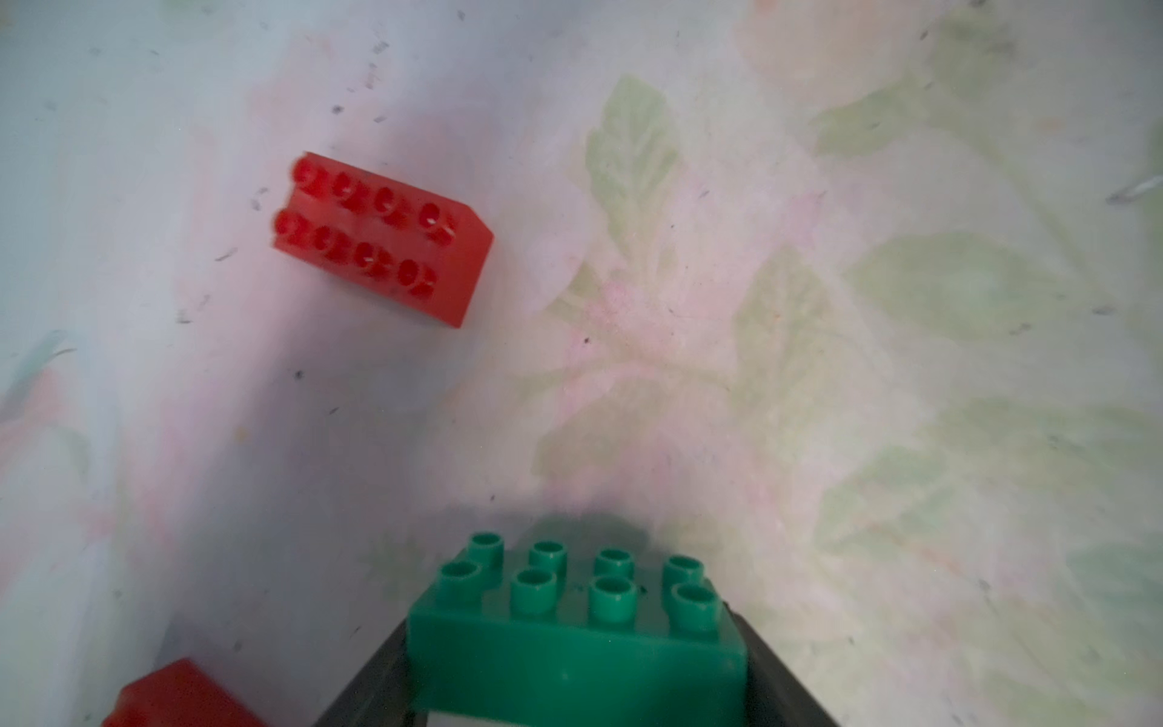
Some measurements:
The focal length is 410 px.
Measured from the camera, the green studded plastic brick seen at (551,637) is 7.4 centimetres away.
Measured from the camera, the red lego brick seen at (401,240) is 12.0 centimetres away.
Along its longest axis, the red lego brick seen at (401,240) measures 6.4 centimetres.
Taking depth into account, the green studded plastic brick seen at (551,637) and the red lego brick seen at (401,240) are 10.5 centimetres apart.
